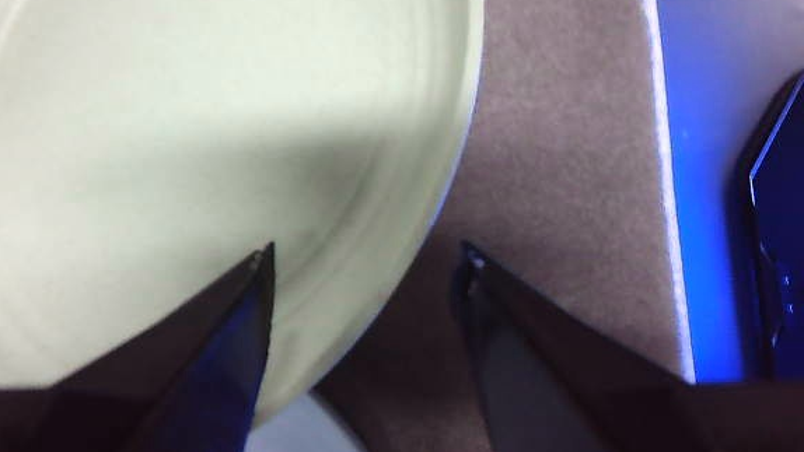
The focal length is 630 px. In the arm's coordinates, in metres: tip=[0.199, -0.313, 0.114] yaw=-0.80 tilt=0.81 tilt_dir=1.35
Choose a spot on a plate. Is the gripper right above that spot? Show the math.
Plate: pixel (188, 80)
Where the gripper would land: (393, 269)
Error right in the picture ≈ -0.082 m
Error up in the picture ≈ 0.067 m
Picture right, in the arm's axes = (cos(yaw), sin(yaw)) = (cos(-0.80), sin(-0.80)) = (0.697, -0.717)
Picture up, in the arm's axes = (-sin(yaw), cos(yaw)) = (0.717, 0.697)
Move = error right × picture right + error up × picture up = -0.082 × (0.697, -0.717) + 0.067 × (0.717, 0.697) = (-0.009, 0.105) m
New position = tip + move = (0.199, -0.313) + (-0.009, 0.105) = (0.190, -0.208) m
Distance to move = √((-0.009)² + 0.105²) = 0.105 m
Lined up (within 0.02 m)? 0.105 ≥ 0.02, so no
